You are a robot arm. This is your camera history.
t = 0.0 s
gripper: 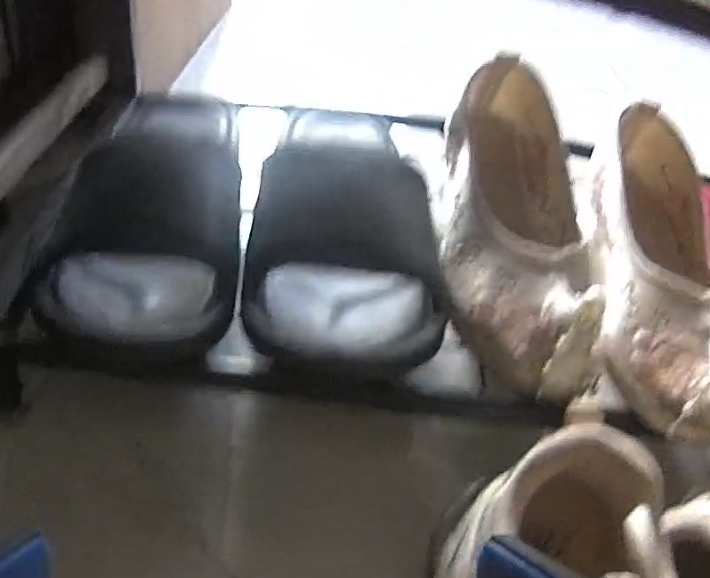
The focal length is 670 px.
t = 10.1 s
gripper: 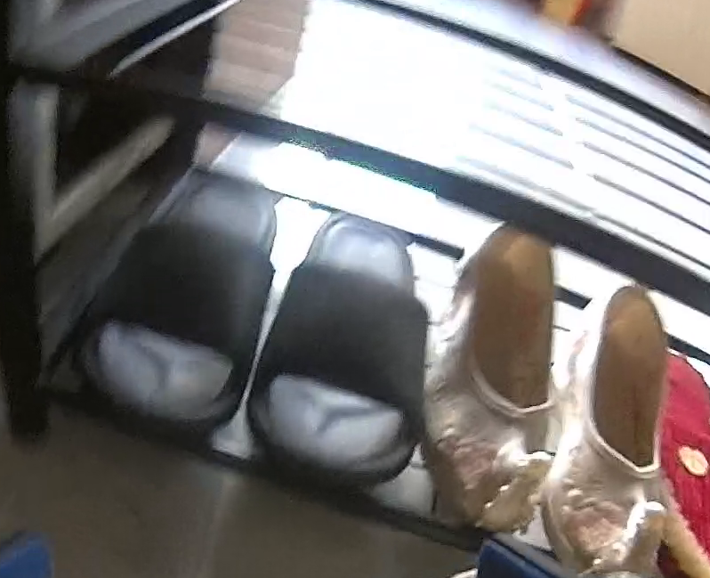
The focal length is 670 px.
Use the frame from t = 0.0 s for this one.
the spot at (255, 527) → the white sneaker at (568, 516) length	15.1 centimeters
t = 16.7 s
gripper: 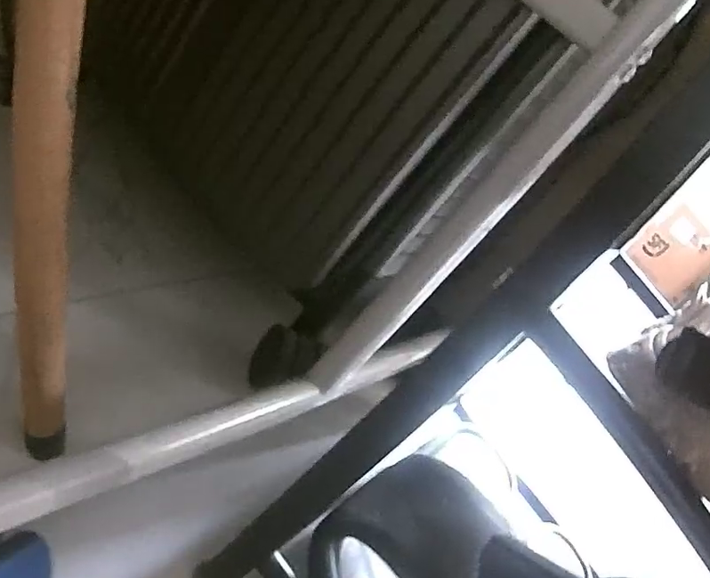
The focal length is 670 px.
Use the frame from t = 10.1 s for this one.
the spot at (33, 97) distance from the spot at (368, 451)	26.7 centimeters
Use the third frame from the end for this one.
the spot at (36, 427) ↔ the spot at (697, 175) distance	43.6 centimeters
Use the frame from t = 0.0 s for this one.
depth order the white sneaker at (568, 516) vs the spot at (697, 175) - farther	the spot at (697, 175)
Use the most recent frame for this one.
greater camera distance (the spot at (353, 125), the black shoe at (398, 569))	the spot at (353, 125)
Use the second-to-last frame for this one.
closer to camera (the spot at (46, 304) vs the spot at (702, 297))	the spot at (702, 297)
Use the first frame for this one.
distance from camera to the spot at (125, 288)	33.0 centimeters
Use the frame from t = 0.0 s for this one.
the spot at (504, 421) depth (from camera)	32.2 centimeters
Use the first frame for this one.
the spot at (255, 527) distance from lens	30.8 centimeters
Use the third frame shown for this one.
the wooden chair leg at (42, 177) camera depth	26.9 centimeters
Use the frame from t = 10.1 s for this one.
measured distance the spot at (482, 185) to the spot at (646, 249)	7.3 centimeters
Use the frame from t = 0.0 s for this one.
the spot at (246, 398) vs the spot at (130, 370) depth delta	6.1 centimeters
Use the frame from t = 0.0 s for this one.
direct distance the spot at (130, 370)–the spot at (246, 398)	8.1 centimeters
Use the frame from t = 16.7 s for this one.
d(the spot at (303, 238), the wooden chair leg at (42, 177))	22.8 centimeters
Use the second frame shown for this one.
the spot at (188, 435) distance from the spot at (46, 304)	20.6 centimeters
